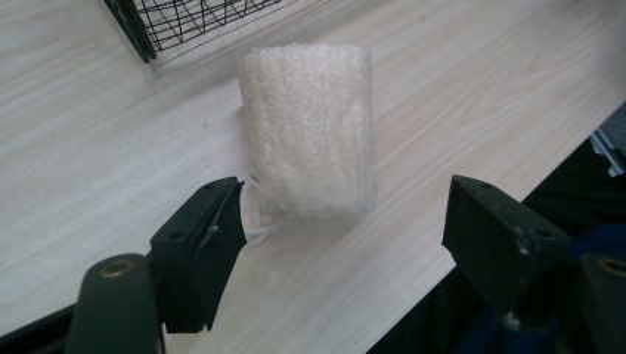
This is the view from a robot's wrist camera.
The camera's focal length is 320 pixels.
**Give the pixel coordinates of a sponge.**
(309,133)

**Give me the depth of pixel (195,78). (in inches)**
7.2 in.

